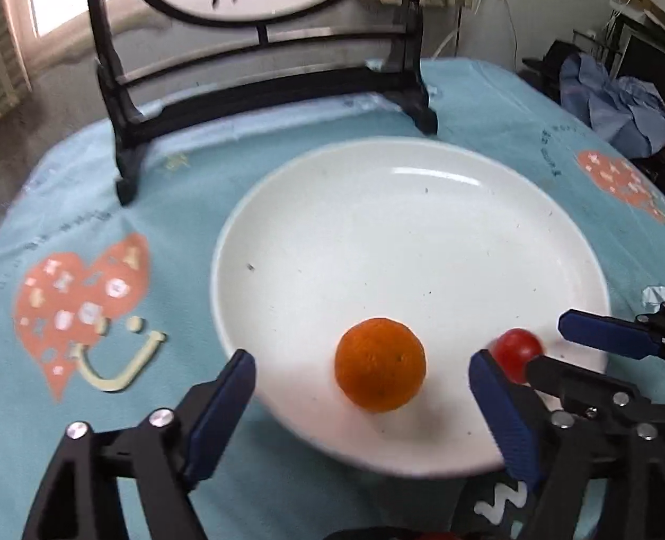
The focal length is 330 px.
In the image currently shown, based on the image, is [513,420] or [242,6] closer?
[513,420]

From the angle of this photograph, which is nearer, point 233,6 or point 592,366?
point 592,366

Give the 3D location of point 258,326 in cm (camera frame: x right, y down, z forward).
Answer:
(-4.2, 3.2, 17.8)

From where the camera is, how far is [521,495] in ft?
0.40

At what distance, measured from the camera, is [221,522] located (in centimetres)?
12.1

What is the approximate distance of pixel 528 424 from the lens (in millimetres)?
66

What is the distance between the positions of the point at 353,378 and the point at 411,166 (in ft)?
0.65

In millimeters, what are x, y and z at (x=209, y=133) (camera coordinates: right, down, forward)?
(-151, -161, 347)

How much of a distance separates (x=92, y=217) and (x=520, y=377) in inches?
14.87

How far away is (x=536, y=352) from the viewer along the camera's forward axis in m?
0.14

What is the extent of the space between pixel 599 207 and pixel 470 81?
0.32m

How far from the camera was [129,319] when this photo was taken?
195mm

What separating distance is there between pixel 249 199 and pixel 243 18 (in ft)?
0.70

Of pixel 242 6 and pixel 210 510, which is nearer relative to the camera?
pixel 210 510

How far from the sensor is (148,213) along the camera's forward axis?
25.8 cm

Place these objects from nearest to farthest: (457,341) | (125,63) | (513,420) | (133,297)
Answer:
1. (513,420)
2. (457,341)
3. (133,297)
4. (125,63)

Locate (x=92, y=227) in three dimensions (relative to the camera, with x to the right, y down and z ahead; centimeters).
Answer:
(-23.5, -3.9, 25.2)

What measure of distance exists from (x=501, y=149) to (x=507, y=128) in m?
0.06

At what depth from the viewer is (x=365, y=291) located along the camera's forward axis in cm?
20.3

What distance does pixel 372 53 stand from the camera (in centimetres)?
84.6

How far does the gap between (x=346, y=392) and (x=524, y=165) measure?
292 mm

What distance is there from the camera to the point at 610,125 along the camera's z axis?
0.61 m

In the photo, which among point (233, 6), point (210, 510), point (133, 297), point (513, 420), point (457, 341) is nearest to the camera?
point (513, 420)
